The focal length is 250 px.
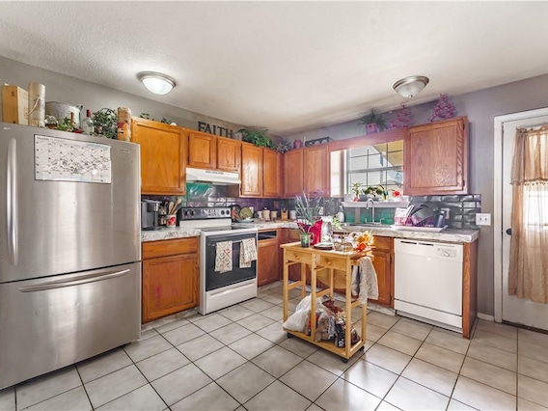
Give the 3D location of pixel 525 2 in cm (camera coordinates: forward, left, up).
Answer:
(153, -161, 130)

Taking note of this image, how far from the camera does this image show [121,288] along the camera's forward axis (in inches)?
88.6

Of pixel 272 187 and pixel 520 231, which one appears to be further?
pixel 272 187

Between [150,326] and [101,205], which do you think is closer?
[101,205]

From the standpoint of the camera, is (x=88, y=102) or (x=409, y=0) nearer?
(x=409, y=0)

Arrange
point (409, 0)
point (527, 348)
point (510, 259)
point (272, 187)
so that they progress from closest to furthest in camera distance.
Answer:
point (409, 0) < point (527, 348) < point (510, 259) < point (272, 187)

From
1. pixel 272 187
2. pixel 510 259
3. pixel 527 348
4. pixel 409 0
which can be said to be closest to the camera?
pixel 409 0

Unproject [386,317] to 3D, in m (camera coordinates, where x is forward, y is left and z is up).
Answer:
(2.77, -1.26, -1.26)

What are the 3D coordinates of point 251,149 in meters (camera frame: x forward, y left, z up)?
(4.00, 0.34, 0.89)

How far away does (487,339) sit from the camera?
89.3 inches

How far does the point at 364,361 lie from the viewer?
6.52ft

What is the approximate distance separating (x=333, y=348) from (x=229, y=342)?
939 millimetres

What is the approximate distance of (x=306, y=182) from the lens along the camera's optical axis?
4149mm

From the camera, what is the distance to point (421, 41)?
6.41 ft

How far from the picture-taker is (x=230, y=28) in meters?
1.88

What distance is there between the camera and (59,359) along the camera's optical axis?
1.95 meters

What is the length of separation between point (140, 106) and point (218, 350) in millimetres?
2874

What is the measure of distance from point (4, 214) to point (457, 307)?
12.2 feet

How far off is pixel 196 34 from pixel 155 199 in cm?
199

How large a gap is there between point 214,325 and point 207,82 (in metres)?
2.57

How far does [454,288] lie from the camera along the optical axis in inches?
92.7

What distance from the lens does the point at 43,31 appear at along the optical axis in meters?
2.00

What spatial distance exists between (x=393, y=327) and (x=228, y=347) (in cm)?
165
